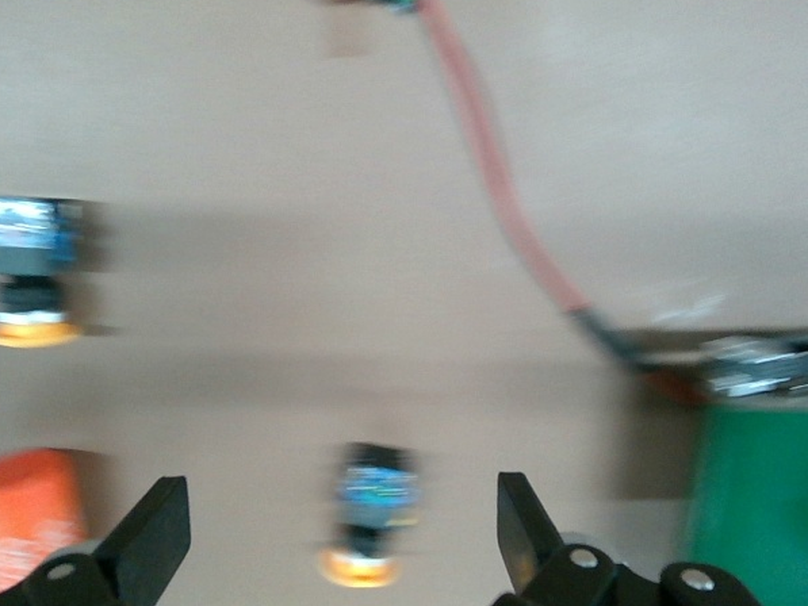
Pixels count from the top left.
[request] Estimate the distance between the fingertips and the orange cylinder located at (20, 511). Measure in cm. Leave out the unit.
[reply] 23.2
